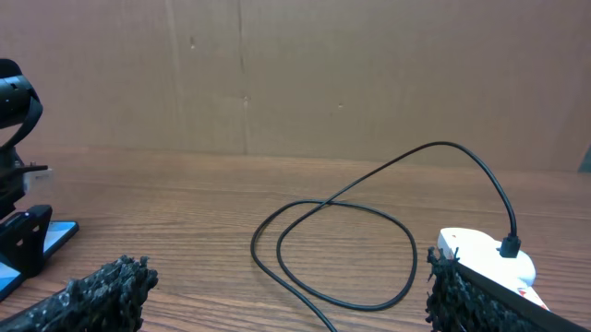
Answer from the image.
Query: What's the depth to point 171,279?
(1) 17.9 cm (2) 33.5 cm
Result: 2
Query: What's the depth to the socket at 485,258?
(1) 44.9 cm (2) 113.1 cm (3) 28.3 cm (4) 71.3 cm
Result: 3
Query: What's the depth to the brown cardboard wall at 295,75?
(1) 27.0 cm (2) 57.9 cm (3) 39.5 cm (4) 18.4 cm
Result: 2
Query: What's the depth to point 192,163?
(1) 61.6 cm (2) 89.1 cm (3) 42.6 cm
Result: 1
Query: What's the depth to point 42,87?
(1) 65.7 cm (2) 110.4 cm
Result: 1
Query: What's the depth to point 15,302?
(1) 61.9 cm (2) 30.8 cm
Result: 2
